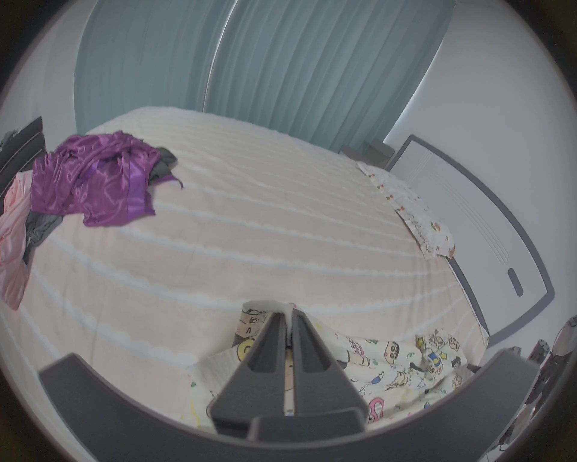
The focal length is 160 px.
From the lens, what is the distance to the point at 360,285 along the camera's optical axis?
0.955 ft

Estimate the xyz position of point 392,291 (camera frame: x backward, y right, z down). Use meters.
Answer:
(-0.311, 0.250, 0.142)

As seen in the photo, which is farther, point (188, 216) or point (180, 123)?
point (180, 123)

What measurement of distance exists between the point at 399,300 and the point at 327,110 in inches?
55.64

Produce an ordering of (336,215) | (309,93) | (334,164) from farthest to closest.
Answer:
(309,93), (334,164), (336,215)

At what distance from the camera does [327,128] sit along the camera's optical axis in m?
1.21

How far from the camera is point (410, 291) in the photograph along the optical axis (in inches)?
13.11

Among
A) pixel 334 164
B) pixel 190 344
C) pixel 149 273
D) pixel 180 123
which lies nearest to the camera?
pixel 190 344

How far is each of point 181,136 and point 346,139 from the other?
142.5 cm

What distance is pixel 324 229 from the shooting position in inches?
14.49

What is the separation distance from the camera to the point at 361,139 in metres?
1.33

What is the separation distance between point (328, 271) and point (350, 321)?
10.0 cm

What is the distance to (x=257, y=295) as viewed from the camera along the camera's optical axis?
0.691 ft

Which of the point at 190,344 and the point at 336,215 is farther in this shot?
the point at 336,215

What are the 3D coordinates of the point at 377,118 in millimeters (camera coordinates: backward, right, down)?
(-1145, 854, -1064)

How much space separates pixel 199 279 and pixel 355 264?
306 millimetres

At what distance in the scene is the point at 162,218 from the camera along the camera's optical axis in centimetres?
23.1

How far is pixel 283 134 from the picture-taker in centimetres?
90.8

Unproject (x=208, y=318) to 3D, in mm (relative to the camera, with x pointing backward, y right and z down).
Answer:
(-167, -99, 109)

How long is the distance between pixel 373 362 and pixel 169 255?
1.101 ft

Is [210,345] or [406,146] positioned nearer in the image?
[210,345]

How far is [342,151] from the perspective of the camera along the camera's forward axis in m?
1.40

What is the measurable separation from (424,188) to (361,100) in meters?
0.91
